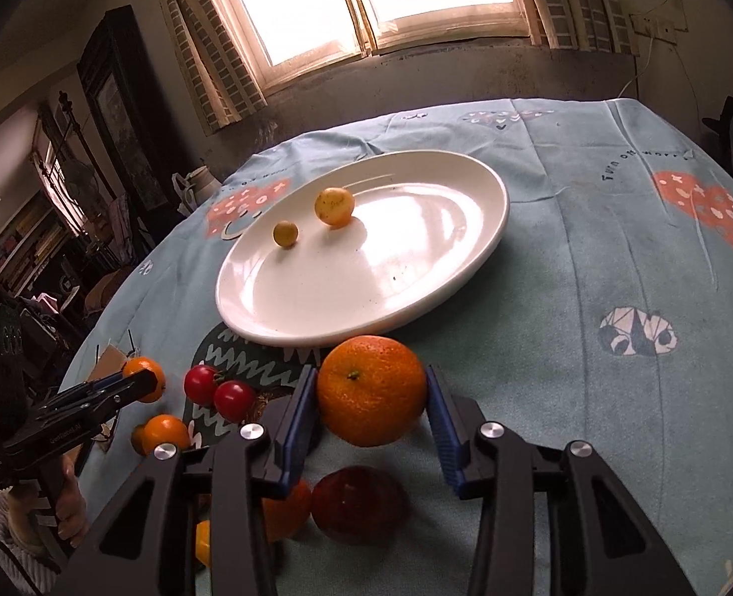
### Pixel (412,345) is it farther from camera than pixel (134,257)?
(A) Yes
(B) No
B

### depth from camera for pixel (305,502)
(A) 22.5 centimeters
(B) 10.9 centimeters
(C) 2.5 centimeters
(D) 5.2 centimeters
B

### How far off is pixel (530,93) from whoever took this picture?
(A) 109.4 centimeters
(B) 73.4 centimeters
B

### Order pixel (286,355) and pixel (249,414) by distance to the camera: which is closest?
(A) pixel (249,414)
(B) pixel (286,355)
A

### Check: pixel (325,517) nearer than 17 centimeters to camera?
(A) Yes
(B) No
A

### Could you tell me how far apart pixel (286,355) and pixel (412,345) really are?
(A) 8.8 centimeters
(B) 4.9 centimeters
A

